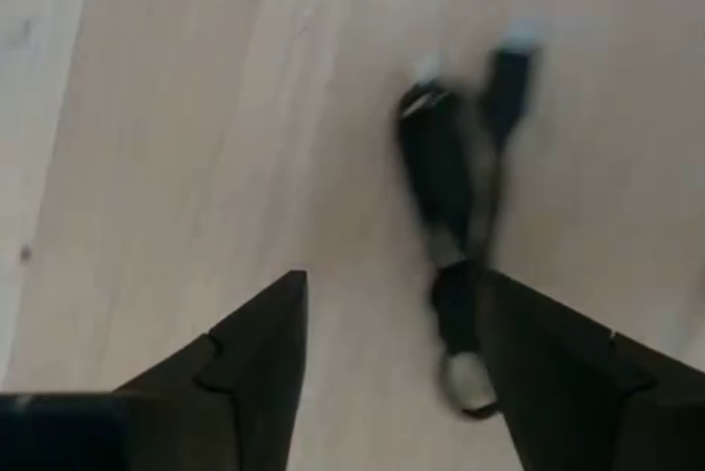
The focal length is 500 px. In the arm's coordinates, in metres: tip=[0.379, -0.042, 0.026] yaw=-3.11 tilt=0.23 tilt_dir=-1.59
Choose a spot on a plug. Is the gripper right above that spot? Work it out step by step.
Plug: pixel (451, 175)
Where the gripper would land: (377, 253)
Error right in the image ≈ 0.019 m
Error up in the image ≈ 0.022 m
Image right, in the arm's axes = (cos(yaw), sin(yaw)) = (cos(-3.11), sin(-3.11)) = (-1.000, -0.032)
Image up, in the arm's axes = (-sin(yaw), cos(yaw)) = (0.032, -1.000)
Move = error right · image right + error up · image up = 0.019 · (-1.000, -0.032) + 0.022 · (0.032, -1.000) = (-0.018, -0.023) m
Goal = tip + move = (0.379, -0.042) + (-0.018, -0.023) = (0.361, -0.065) m
Length of the move = √((-0.018)² + (-0.023)²) = 0.029 m
Lined up (within 0.02 m)? 0.029 ≥ 0.02, so no
